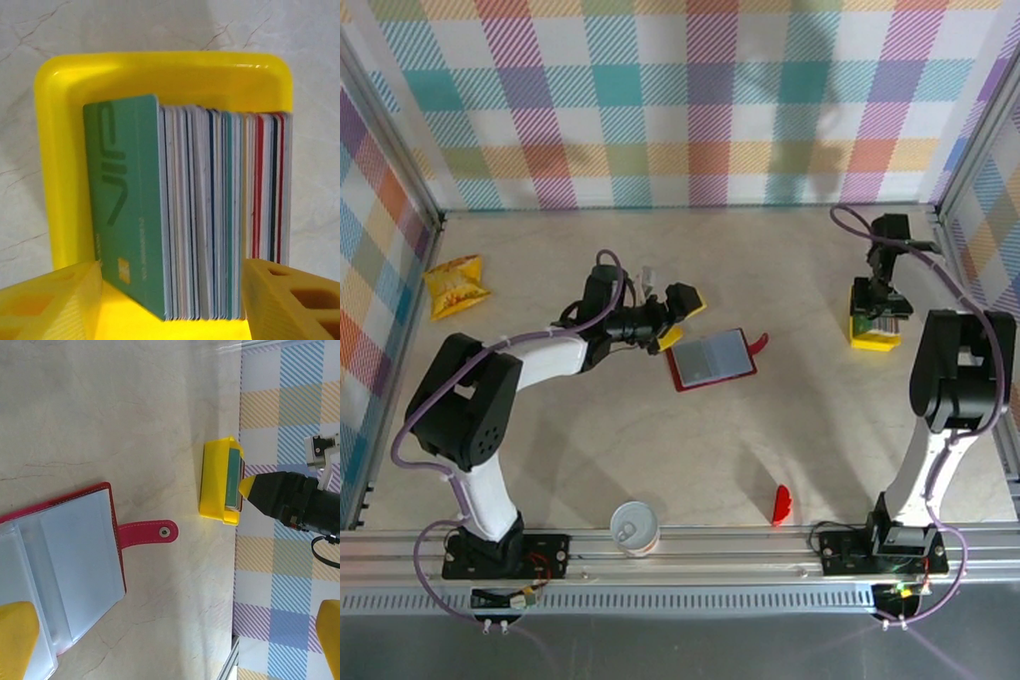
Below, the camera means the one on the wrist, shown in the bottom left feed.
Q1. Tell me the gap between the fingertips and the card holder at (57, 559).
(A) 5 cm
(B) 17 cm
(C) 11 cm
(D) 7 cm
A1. C

